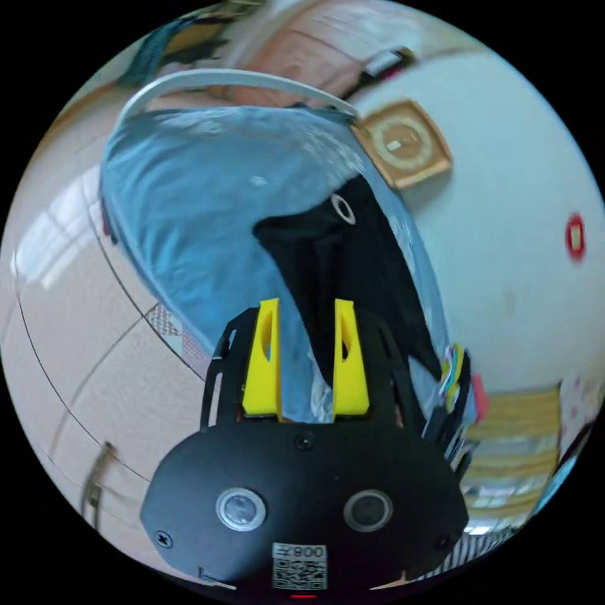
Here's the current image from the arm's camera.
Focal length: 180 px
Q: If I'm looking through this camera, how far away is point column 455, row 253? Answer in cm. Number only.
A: 81.7
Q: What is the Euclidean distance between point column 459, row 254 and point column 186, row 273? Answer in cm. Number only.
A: 127.7
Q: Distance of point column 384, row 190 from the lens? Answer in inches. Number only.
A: 25.6
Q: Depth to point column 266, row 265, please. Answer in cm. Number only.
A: 27.5
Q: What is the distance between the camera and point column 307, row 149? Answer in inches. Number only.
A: 15.1
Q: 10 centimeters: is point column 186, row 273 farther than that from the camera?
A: Yes.
